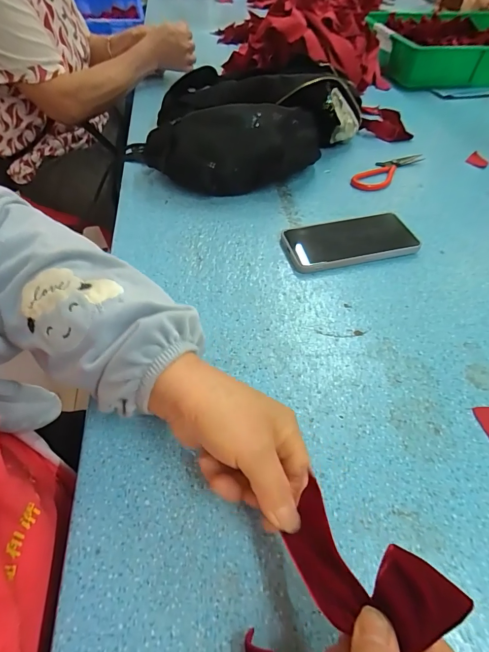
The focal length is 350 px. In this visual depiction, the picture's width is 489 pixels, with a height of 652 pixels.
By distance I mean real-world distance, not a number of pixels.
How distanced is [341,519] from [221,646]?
10.9 centimetres

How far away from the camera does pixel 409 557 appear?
0.172 meters

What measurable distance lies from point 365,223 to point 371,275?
0.087 metres

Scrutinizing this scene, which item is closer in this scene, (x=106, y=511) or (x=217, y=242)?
(x=106, y=511)

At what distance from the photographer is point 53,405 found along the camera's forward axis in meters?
0.397

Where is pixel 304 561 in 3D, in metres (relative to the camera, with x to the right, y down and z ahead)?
(0.035, 0.138, 0.204)

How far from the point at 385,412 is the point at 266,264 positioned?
8.47 inches

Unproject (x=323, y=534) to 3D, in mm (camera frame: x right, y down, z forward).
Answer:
(47, 124, 207)

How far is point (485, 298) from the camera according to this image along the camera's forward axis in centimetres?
39.4

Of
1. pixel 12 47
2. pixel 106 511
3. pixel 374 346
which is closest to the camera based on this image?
pixel 106 511

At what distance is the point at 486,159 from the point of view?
58.4 centimetres

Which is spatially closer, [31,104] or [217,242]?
[217,242]

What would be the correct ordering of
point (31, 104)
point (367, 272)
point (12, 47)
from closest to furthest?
1. point (367, 272)
2. point (12, 47)
3. point (31, 104)

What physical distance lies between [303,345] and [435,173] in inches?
17.10

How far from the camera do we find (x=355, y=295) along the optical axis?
39.7 cm

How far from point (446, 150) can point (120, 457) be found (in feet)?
2.341

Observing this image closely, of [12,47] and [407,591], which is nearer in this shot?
[407,591]

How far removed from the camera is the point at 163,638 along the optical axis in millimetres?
213

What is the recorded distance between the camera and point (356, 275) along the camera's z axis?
41.7cm

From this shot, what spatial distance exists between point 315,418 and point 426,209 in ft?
1.244

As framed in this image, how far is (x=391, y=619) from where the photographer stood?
173mm

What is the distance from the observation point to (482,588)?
0.759ft

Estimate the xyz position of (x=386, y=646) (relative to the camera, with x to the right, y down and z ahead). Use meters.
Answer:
(0.067, 0.151, 0.165)
